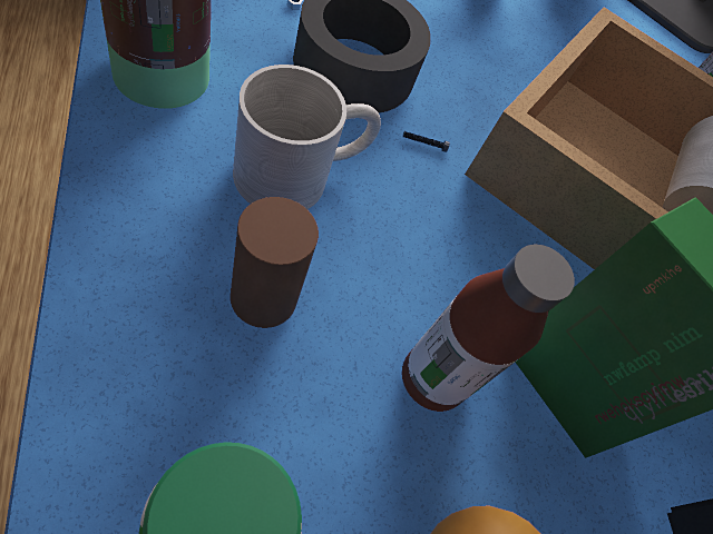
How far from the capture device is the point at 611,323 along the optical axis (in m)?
0.331

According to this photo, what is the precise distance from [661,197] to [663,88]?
3.97 inches

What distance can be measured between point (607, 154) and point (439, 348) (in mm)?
324

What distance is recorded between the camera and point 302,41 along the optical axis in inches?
18.99

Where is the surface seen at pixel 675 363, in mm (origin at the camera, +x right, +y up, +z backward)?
(165, -50, -305)

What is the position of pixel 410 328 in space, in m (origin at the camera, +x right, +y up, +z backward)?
(0.038, -0.044, -0.412)

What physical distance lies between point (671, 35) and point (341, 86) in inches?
17.57

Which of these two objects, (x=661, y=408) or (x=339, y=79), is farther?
(x=339, y=79)

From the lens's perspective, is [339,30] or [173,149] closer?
[173,149]

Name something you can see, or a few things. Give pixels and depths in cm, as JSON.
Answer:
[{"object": "mug", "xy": [293, 117], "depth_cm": 44.1}, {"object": "bottle", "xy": [486, 328], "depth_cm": 29.5}, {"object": "box", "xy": [666, 334], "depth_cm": 30.3}]

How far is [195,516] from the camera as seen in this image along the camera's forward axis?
0.779ft

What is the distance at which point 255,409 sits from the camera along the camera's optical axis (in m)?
0.359

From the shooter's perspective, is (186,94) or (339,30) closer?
(186,94)

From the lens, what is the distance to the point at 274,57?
0.516m

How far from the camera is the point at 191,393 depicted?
35.4 centimetres

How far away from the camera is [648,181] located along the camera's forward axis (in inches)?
21.41

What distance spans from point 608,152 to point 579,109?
5.5 centimetres

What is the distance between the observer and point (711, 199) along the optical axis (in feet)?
1.520
